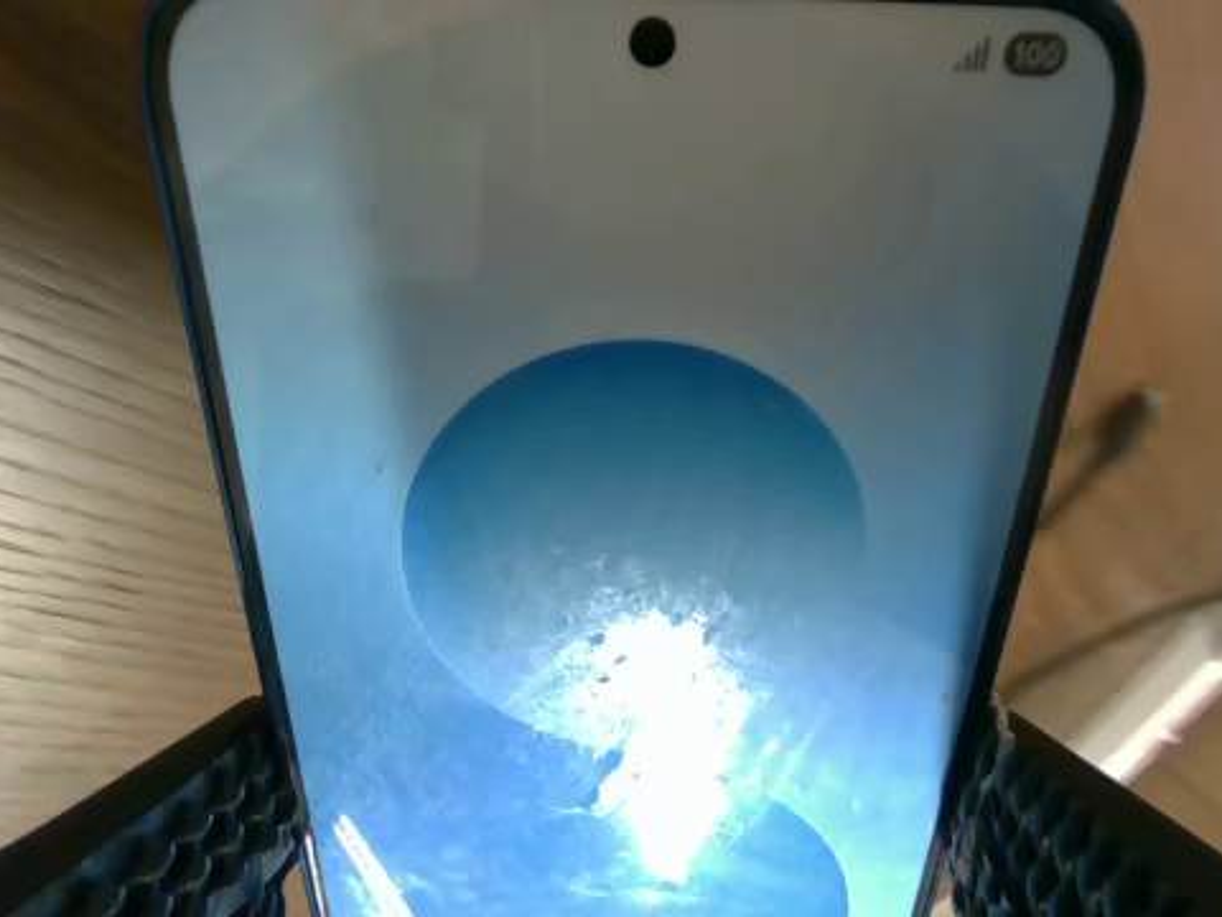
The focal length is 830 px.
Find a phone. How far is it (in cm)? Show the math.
Position in the image: (640, 263)
Opposite edges: (217, 458), (1050, 458)
Size in the image = 1050 - 217 = 833 px
True size: about 7.7 cm
Depth = focal length * true size / size in the image = 830 * 7.7 / 833 = 7.7 cm
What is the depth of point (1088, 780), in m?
0.077
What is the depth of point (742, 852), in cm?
9.6
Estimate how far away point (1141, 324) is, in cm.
23.2
